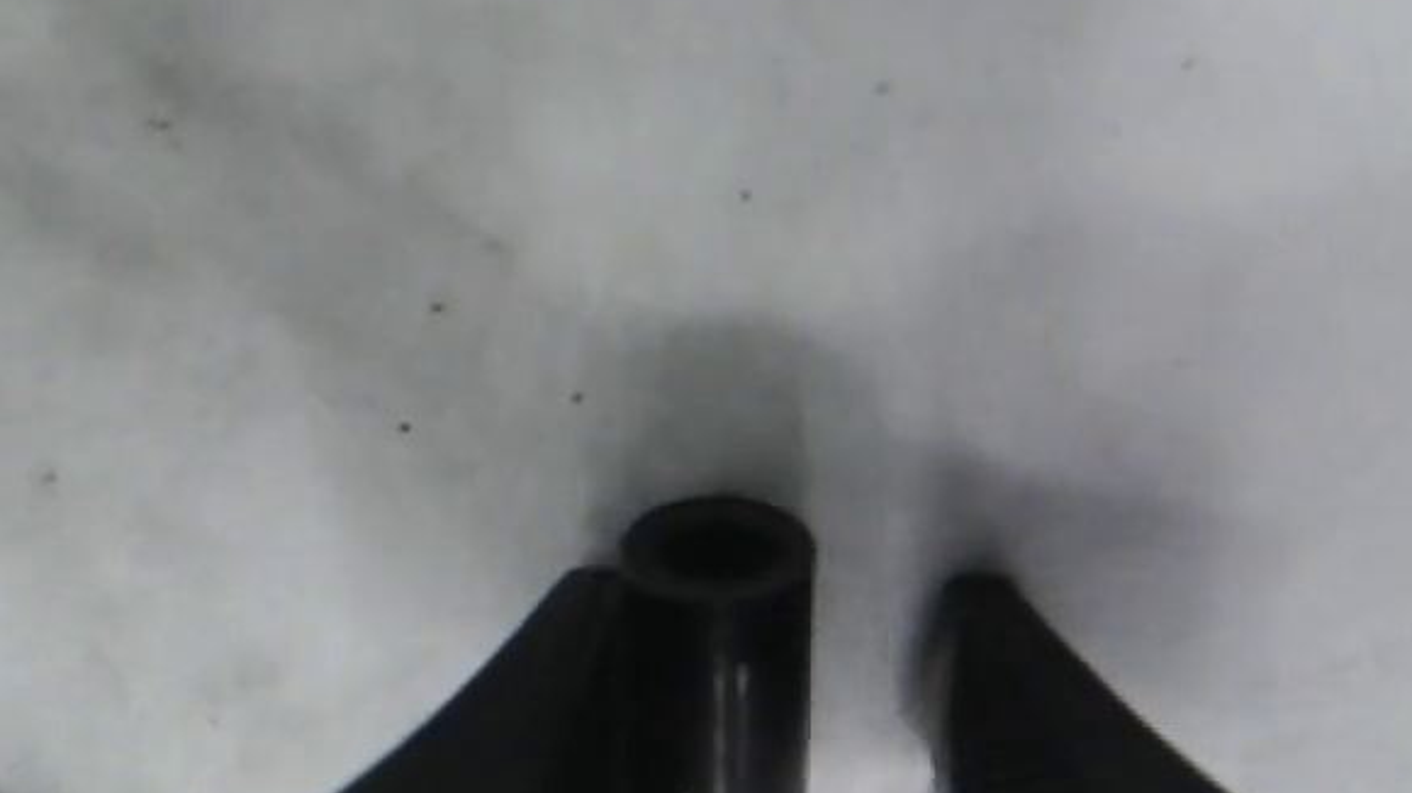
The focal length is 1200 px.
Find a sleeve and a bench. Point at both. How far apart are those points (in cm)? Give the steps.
Sleeve: pixel (716, 730), depth ~ 9.5 cm
Bench: pixel (1091, 171), depth ~ 9.2 cm
Offset across the image ~ 5.2 cm
Depth offset = 9.5 - 9.2 = 0.3 cm
Straight-line distance = sqrt(offset across the image**2 + depth offset**2) = sqrt(5.2**2 + 0.3**2) = 5.2 cm
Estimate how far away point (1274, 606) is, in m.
0.105
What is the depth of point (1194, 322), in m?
0.096
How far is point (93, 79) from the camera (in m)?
0.095
